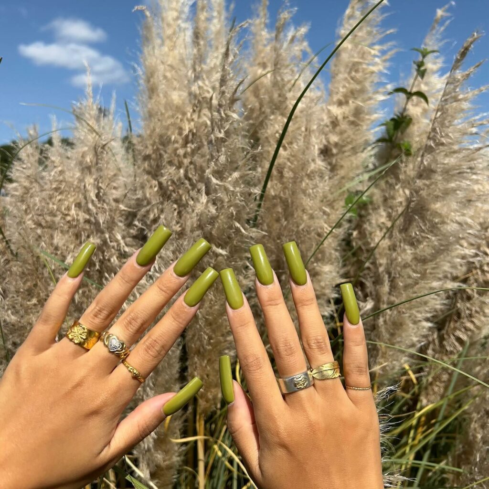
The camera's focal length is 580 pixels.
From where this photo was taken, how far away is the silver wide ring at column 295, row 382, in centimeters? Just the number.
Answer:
33.3
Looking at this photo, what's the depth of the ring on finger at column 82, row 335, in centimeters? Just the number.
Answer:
35.1
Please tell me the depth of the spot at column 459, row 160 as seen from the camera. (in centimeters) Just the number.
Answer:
44.0
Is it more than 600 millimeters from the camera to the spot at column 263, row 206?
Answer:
no
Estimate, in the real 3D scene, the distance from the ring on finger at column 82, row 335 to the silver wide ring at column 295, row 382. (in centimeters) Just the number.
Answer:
13.0
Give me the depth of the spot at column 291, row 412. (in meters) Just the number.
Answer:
0.329
